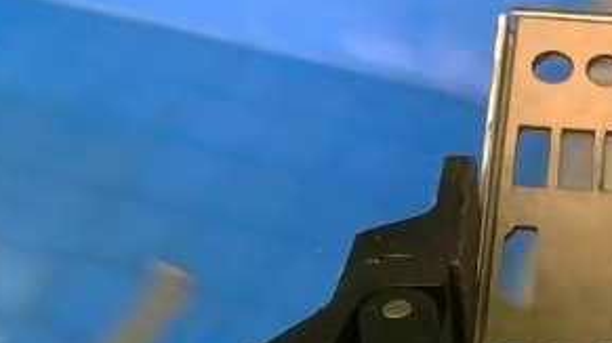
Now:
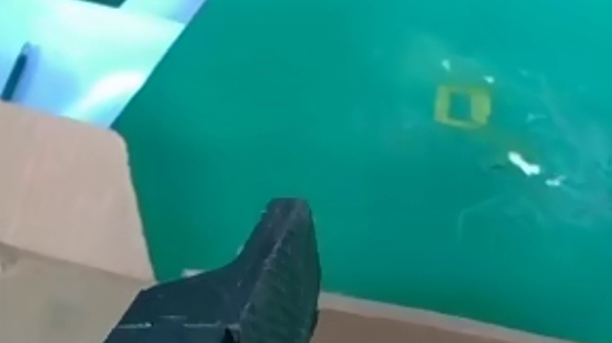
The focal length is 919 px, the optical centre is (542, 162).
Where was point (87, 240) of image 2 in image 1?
out of view
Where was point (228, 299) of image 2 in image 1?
on the gripper
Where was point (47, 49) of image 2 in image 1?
hidden
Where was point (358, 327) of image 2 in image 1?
out of view
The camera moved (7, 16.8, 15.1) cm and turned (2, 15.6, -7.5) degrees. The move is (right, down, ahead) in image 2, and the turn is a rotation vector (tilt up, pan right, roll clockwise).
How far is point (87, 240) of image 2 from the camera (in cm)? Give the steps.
Same point in image 1: out of view, so can't triangulate
Estimated depth ≈ 29.4 cm
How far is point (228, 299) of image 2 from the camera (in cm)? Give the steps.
Same point in image 1: it moves with the camera, so can't triangulate
Estimated depth ≈ 12.4 cm
